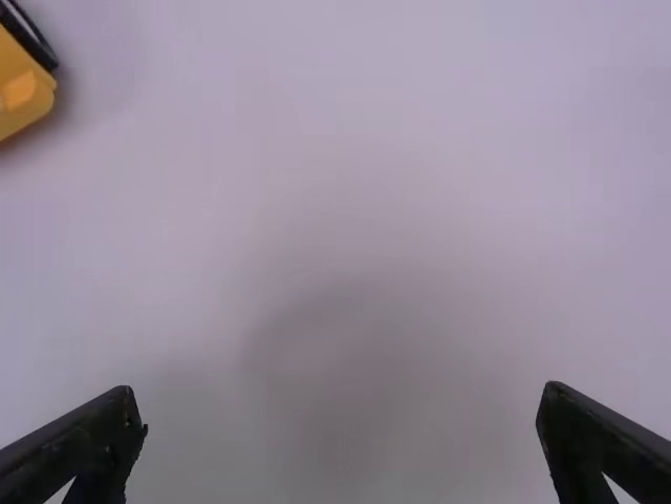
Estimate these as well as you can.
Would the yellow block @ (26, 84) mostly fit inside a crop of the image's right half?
No
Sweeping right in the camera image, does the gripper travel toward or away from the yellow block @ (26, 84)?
Away from
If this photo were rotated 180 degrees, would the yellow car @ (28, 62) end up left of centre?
No
